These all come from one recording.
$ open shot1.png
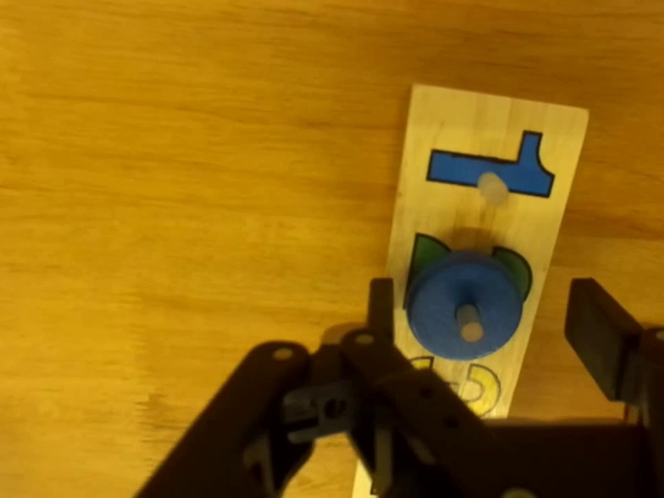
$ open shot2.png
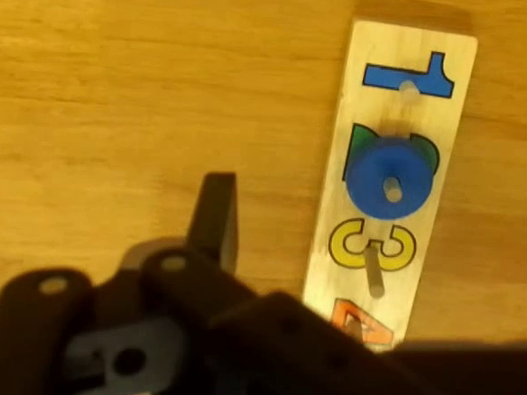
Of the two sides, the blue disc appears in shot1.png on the right.
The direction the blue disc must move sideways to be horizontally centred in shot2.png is left.
